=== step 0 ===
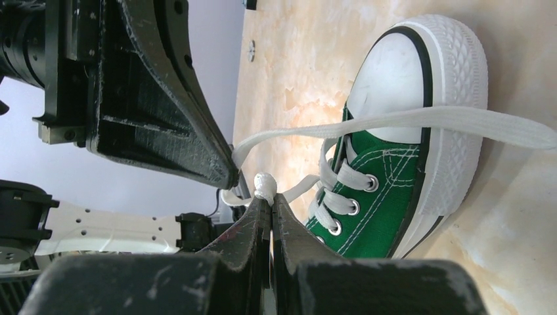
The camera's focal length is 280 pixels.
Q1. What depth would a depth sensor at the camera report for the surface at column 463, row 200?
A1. 146 mm.

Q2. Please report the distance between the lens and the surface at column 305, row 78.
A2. 324 mm.

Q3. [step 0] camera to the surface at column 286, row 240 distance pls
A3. 86 mm.

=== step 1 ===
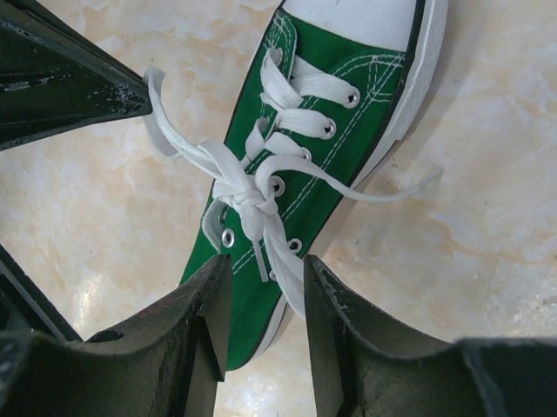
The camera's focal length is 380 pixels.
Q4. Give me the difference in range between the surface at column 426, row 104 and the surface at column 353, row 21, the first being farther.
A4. 30 mm.

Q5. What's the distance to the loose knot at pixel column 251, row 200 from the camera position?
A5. 160 mm.

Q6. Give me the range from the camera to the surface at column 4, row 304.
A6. 380 mm.

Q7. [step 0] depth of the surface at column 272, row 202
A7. 128 mm.

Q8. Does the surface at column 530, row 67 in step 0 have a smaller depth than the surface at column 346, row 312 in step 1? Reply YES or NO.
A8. NO.

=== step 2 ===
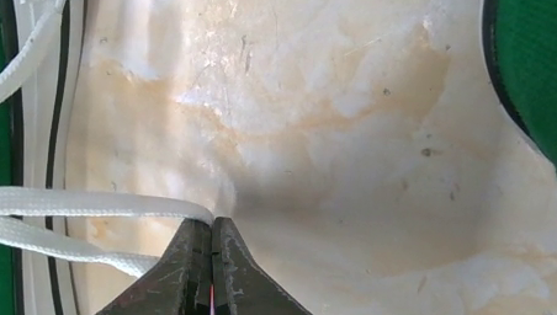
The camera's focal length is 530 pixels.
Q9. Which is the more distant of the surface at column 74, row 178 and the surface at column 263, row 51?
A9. The surface at column 74, row 178.

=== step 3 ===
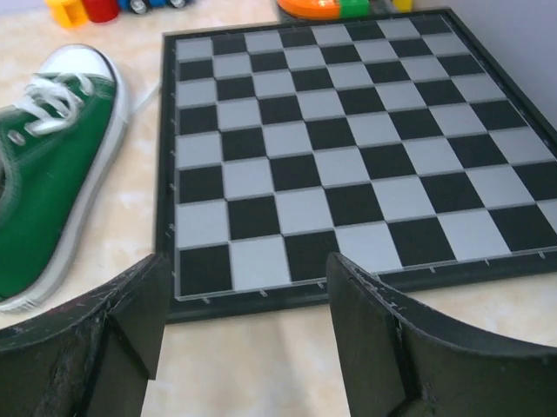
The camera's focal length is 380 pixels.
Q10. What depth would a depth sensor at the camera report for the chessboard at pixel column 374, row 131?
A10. 312 mm.

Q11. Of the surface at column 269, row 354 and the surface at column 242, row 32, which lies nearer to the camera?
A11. The surface at column 269, row 354.

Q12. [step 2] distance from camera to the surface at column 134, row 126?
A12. 163 mm.

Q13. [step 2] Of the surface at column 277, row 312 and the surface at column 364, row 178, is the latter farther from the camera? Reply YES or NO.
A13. YES.

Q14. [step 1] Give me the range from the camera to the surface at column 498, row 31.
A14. 180 mm.

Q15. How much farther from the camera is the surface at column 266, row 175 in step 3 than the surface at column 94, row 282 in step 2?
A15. 96 mm.

